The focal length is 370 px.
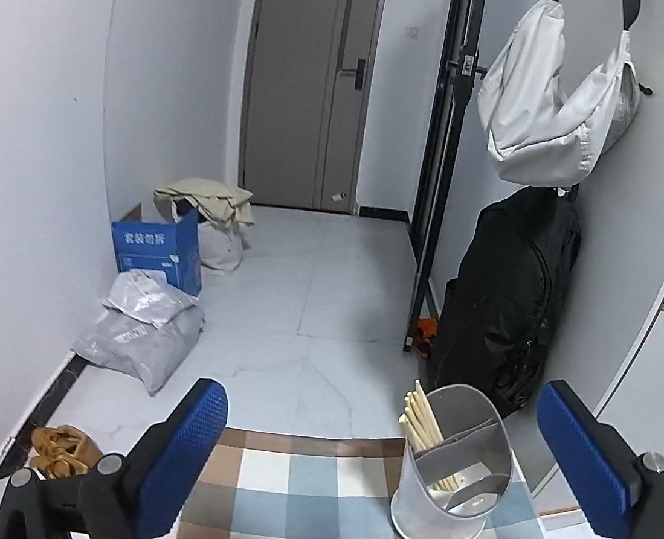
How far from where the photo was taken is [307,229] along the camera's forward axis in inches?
91.85

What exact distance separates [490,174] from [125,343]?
1241 millimetres

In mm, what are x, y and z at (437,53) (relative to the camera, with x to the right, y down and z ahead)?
(648, -1443, 2096)

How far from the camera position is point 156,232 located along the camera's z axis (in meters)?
1.240

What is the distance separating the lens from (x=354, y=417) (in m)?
1.036

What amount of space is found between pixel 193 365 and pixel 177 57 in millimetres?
1391

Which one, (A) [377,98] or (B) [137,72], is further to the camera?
(A) [377,98]

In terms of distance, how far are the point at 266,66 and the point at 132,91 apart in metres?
1.305

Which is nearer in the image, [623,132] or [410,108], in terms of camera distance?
[623,132]

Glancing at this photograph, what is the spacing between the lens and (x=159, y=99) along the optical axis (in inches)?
55.55

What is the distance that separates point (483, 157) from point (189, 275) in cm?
115.8

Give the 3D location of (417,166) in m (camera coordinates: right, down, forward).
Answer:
(0.578, -0.717, 2.470)

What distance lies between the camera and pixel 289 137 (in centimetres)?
246.4

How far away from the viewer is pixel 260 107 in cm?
238.2

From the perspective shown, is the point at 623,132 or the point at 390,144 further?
the point at 390,144

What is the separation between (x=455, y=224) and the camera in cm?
130.5

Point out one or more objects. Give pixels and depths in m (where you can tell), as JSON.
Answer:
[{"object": "black backpack", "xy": [507, 293], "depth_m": 0.540}, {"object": "checked tablecloth", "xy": [319, 533], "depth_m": 0.348}, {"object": "clear utensil holder", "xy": [451, 497]}, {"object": "hanging white bag", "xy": [557, 105]}, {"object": "blue box", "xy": [157, 250], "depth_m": 1.265}]

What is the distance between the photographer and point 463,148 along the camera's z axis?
1255 millimetres
